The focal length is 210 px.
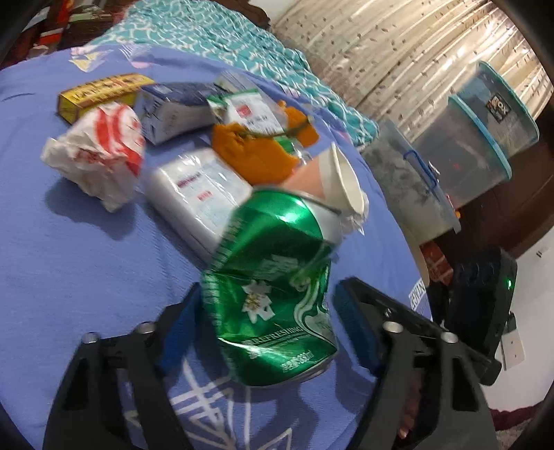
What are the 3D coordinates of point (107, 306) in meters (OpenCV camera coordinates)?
(-0.093, 0.041, 0.088)

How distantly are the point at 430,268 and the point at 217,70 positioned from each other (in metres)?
1.501

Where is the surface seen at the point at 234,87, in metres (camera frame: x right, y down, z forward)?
(-0.049, -0.192, 0.231)

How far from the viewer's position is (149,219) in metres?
0.130

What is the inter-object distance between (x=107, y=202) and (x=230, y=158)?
0.311 feet

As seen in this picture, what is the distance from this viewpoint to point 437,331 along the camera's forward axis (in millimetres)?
89

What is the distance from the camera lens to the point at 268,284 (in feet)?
0.356

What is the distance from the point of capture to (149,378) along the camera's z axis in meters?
0.045

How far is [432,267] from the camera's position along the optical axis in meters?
1.089

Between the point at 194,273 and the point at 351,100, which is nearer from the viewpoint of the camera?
the point at 194,273

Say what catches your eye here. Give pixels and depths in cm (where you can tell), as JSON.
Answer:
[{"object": "blue carton", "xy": [177, 111], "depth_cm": 14.9}, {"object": "crushed green can", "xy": [277, 287], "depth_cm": 11.4}, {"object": "yellow box", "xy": [104, 92]}, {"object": "red-white wrapper", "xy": [100, 152], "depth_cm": 7.9}, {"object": "white tissue pack", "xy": [197, 194], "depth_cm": 12.5}]

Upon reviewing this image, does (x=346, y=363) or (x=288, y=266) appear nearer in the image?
(x=288, y=266)

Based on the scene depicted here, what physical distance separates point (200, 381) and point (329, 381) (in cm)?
11.3

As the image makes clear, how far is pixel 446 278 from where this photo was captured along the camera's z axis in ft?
3.368

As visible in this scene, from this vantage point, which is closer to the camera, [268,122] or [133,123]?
[133,123]

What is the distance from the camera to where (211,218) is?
12.3 cm

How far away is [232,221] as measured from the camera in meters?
0.094

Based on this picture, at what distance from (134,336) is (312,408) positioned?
0.146 metres
